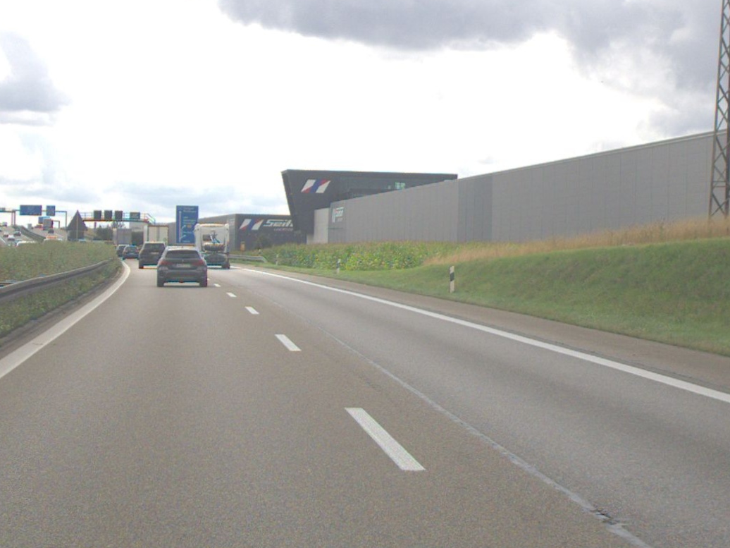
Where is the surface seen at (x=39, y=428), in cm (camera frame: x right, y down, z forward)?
(-262, 124, 1931)

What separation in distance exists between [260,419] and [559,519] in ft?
24.5

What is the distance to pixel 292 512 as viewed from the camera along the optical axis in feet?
44.9

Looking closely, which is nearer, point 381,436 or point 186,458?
point 186,458

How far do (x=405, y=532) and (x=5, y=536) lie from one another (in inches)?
83.0

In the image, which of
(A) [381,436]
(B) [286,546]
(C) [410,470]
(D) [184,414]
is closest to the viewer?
(B) [286,546]

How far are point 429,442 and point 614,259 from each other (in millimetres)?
49798

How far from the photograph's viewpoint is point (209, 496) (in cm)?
1442

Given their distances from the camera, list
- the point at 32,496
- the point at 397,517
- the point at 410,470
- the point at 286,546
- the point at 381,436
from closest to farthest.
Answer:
the point at 286,546 < the point at 397,517 < the point at 32,496 < the point at 410,470 < the point at 381,436

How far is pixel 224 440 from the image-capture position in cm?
1847

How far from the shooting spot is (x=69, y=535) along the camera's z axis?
12473 millimetres

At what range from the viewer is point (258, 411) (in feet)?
71.2

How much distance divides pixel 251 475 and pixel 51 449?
2.34m

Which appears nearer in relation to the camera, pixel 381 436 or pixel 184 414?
pixel 381 436

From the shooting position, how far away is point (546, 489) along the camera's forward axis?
49.1ft

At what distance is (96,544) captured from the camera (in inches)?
477

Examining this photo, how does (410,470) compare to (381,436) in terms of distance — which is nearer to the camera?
(410,470)

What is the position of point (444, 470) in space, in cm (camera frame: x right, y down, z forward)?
(54, 131, 1626)

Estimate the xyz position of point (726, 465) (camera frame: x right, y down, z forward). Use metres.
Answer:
(2.49, 1.31, 16.81)

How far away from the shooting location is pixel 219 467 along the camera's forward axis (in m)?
16.3

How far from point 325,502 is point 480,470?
2.26 metres

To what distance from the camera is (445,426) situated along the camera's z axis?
19.9 metres

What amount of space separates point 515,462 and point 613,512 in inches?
119
